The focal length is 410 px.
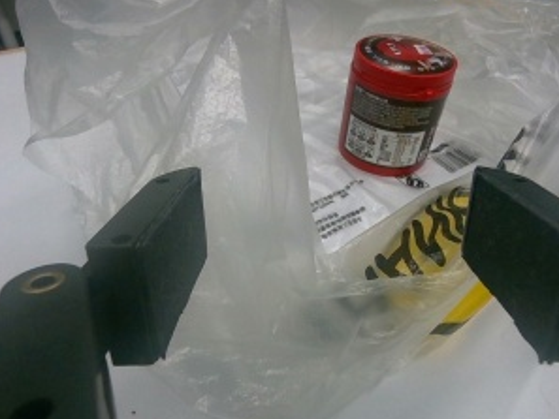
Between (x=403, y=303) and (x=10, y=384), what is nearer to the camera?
(x=10, y=384)

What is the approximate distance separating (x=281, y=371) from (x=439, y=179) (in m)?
0.18

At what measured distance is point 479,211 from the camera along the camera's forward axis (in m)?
0.10

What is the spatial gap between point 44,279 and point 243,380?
0.365ft

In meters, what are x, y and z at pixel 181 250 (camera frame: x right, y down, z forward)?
(-0.021, 0.009, 0.092)

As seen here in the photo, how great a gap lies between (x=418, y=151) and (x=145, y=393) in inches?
8.18

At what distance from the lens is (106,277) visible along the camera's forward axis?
74 millimetres

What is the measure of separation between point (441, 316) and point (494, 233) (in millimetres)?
81

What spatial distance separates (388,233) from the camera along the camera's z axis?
6.97 inches

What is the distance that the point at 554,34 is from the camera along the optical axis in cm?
25.9

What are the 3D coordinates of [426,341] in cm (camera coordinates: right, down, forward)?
(6.5, 5.9, 17.7)

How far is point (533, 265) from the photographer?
0.08 m

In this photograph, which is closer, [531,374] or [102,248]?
[102,248]

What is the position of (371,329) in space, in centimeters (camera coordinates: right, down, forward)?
(3.5, 4.6, 15.4)

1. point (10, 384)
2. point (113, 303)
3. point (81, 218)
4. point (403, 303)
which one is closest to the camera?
point (10, 384)

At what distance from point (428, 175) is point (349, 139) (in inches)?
2.46

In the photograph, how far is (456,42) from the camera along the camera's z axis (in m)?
0.29

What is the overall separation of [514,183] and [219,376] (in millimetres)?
133

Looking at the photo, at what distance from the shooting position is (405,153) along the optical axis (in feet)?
0.85

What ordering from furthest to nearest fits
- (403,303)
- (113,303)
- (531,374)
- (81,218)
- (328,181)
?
(328,181), (81,218), (531,374), (403,303), (113,303)

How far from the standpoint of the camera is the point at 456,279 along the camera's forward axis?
0.16m

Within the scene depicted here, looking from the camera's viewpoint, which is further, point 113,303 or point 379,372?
point 379,372

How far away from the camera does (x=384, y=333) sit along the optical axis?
0.15 metres
